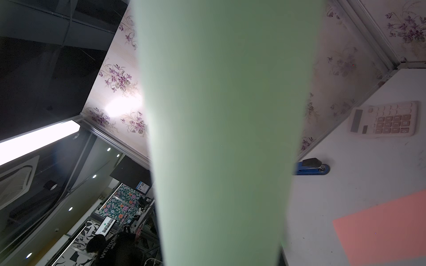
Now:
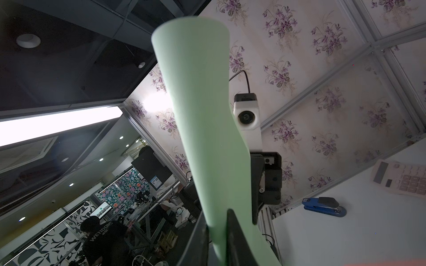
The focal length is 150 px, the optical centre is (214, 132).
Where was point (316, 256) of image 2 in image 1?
[307, 218]
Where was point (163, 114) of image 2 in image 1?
[128, 115]
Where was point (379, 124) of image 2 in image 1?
[350, 71]
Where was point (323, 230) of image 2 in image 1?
[311, 192]
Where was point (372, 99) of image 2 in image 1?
[339, 46]
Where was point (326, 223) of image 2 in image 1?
[313, 183]
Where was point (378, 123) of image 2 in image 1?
[348, 71]
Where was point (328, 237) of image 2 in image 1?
[315, 198]
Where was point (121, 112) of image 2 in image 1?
[78, 126]
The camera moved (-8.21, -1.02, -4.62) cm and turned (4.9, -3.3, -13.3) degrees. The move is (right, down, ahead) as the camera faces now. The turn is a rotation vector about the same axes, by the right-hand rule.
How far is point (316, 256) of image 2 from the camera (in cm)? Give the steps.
In image 1: (307, 218)
Lens distortion: small, but non-square pixels can throw off triangulation
Depth by eye ~ 51.3 cm
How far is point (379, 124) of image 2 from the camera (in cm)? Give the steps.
In image 1: (350, 71)
Lens distortion: small, but non-square pixels can throw off triangulation
Depth by eye ~ 65.7 cm
